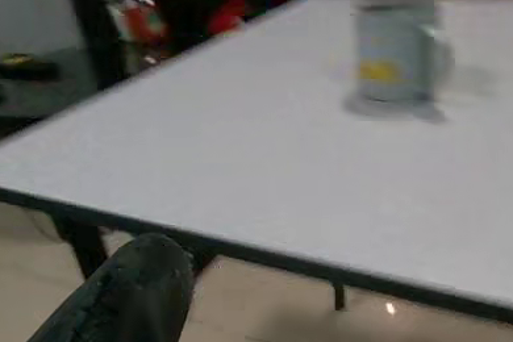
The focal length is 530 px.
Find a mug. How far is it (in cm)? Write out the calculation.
Pixel: (405, 58)
Opposite edges: (358, 49), (450, 49)
Span in the image = 450 − 358 = 92 px
Physical span ≈ 7.4 cm
Distance = focal length × physical span ÷ span in the image = 530 × 7.4 ÷ 92 = 42.6 cm
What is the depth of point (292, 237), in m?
0.30
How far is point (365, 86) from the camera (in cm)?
45.1
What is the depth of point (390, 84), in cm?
44.5
